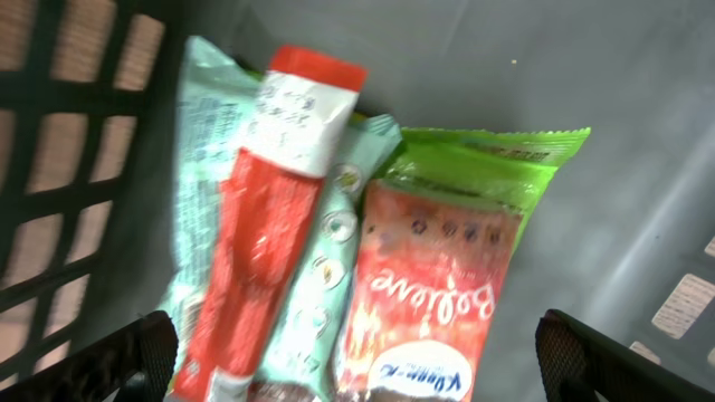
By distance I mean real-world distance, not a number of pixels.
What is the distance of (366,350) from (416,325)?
0.019m

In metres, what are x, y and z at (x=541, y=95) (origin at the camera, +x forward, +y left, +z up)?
(0.152, -0.076, 0.045)

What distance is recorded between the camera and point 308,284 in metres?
0.123

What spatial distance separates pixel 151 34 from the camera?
0.135 meters

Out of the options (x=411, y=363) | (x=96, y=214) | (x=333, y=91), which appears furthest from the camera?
(x=96, y=214)

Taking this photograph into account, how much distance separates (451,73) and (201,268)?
12.4cm

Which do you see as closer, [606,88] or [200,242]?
[200,242]

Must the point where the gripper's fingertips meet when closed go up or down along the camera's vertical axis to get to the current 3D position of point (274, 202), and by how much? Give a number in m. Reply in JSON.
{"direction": "up", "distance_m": 0.034}

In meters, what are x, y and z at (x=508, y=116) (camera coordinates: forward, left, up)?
(0.154, -0.063, 0.036)

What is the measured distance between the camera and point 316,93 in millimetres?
102

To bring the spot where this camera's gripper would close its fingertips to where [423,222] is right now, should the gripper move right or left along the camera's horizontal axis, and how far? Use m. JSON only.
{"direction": "right", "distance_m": 0.022}

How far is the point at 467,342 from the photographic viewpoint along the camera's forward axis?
12.3 centimetres

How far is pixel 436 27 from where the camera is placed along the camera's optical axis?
0.147 m

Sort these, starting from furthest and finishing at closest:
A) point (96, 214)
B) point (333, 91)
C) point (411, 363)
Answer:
1. point (96, 214)
2. point (411, 363)
3. point (333, 91)

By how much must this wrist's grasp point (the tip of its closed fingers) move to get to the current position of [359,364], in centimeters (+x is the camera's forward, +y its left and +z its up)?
(3.1, -0.1, -2.3)

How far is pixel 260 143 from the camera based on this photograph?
0.106 metres

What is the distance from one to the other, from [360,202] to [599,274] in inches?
4.85

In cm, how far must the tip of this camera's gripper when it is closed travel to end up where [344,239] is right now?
3.3

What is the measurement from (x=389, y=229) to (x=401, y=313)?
0.095ft

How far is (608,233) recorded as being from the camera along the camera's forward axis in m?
0.162

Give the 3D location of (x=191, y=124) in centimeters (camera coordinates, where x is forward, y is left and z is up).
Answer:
(12.8, 6.0, 2.8)

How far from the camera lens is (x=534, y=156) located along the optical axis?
0.133 m

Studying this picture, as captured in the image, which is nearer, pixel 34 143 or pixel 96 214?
pixel 34 143

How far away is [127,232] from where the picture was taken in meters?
0.167

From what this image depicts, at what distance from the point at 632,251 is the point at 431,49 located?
127 millimetres

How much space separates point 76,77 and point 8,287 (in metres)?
0.076

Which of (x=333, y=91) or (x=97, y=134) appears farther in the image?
(x=97, y=134)
